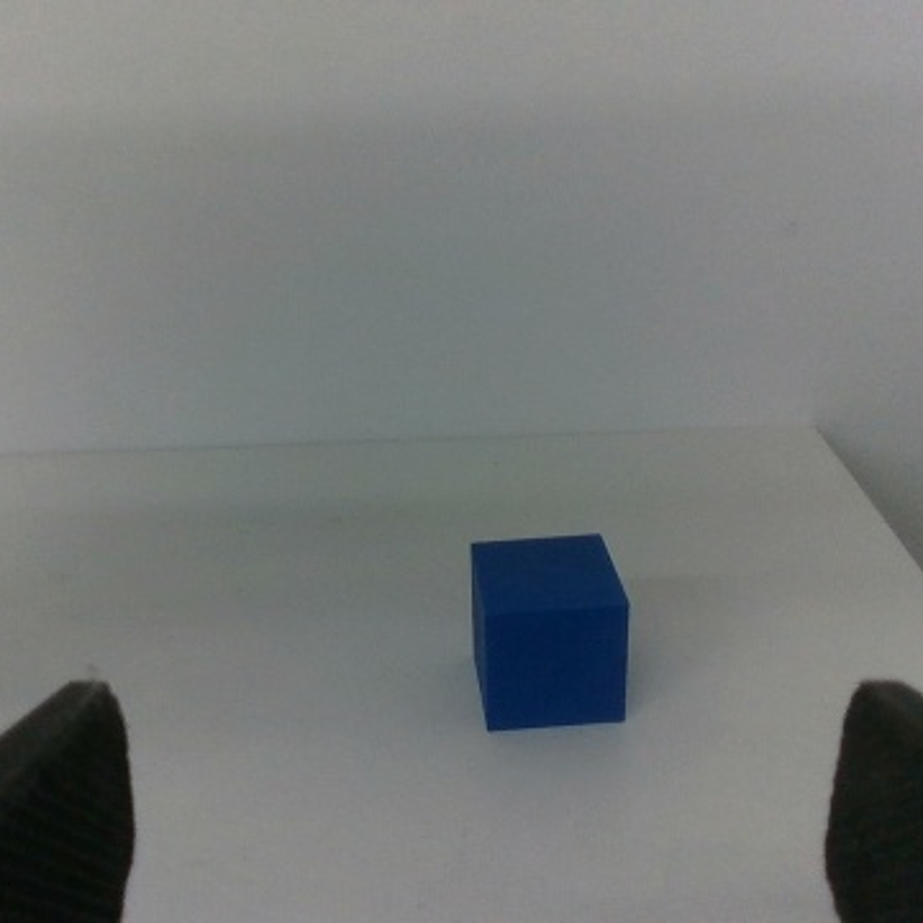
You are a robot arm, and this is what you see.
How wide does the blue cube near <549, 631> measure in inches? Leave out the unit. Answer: 2.1
